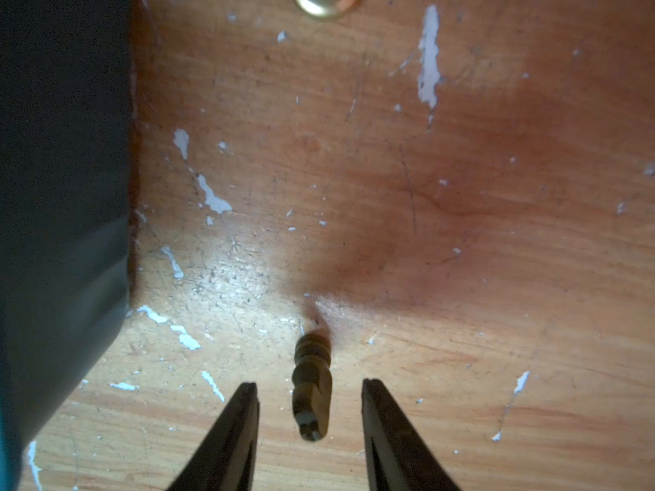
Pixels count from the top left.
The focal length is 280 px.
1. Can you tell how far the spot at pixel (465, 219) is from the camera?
Approximately 4 in
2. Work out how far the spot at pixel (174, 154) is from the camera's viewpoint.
Approximately 4 in
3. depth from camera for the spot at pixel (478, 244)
Approximately 5 in
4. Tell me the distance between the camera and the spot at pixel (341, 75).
Approximately 4 in
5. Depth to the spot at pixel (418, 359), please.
Approximately 5 in
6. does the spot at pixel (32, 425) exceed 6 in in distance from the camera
No
